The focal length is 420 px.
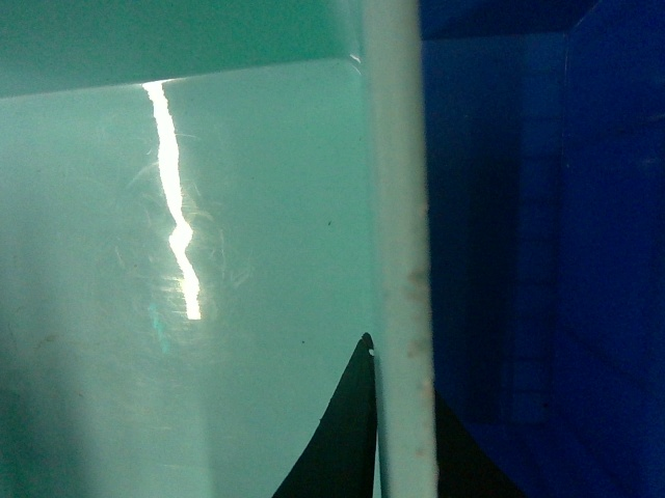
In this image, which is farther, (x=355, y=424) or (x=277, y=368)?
(x=277, y=368)

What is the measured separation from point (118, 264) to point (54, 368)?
2.07 inches

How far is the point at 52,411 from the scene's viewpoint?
16.3 cm

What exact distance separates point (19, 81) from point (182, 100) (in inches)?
2.13

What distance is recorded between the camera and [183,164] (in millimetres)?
136

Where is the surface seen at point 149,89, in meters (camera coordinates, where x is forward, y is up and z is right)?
(0.132, 0.054, -0.060)

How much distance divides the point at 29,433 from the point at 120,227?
9.5 cm

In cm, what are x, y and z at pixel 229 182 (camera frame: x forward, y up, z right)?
(13.5, 2.5, -3.5)

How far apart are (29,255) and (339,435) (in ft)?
0.48

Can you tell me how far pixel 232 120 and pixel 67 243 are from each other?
7.8 cm

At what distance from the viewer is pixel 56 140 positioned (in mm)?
143

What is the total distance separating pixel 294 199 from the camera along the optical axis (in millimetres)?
134

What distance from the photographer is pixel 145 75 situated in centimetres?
12.8

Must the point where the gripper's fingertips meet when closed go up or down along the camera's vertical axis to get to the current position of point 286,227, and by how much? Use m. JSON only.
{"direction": "up", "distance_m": 0.033}

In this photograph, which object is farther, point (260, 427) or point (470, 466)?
point (260, 427)

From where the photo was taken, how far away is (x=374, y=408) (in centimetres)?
7.7

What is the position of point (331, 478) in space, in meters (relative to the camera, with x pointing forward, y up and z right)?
(0.060, -0.032, -0.001)

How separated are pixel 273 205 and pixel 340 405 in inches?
3.03

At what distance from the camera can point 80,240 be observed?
149mm

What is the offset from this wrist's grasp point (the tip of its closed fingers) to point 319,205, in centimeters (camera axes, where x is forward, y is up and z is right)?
(3.3, 4.0, -1.5)

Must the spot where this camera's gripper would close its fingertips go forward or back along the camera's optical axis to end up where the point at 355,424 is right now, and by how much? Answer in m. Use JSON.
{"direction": "back", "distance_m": 0.031}

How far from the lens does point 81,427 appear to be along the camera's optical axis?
0.16m

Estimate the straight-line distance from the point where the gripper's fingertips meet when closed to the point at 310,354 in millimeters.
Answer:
48

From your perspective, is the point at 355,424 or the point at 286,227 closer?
the point at 355,424

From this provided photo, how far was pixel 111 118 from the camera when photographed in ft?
0.45
